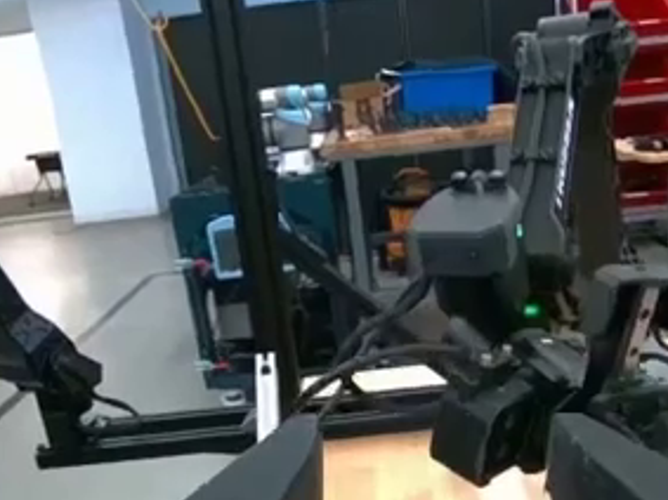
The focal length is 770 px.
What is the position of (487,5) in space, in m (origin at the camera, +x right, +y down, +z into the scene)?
(0.899, -1.415, 4.564)

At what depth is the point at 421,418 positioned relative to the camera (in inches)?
31.39

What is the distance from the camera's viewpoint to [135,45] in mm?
5640

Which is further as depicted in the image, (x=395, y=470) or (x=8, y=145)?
(x=8, y=145)

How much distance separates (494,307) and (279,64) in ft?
15.01

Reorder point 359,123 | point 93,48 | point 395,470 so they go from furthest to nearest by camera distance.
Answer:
point 93,48 → point 359,123 → point 395,470

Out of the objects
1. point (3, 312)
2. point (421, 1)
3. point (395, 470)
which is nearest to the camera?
point (395, 470)

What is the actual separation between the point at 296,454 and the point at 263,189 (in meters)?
0.67

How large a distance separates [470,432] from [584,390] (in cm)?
6.1

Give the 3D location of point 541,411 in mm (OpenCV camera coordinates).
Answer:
(108, 84, 388)

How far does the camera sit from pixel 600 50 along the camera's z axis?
59.3 cm

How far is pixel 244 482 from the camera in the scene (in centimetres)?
7.9

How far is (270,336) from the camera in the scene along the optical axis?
77.9cm

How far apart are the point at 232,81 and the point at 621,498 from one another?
68.2 centimetres

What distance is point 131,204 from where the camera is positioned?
585.2cm

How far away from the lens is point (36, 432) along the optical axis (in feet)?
10.04

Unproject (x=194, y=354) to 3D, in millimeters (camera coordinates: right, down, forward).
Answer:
(-626, 479, 3461)

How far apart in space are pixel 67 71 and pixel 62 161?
2.095 ft

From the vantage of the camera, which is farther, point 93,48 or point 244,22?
point 93,48

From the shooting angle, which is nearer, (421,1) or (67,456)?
(67,456)

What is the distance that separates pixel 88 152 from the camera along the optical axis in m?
5.77

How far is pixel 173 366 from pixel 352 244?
990 millimetres

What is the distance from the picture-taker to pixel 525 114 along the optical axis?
22.49 inches
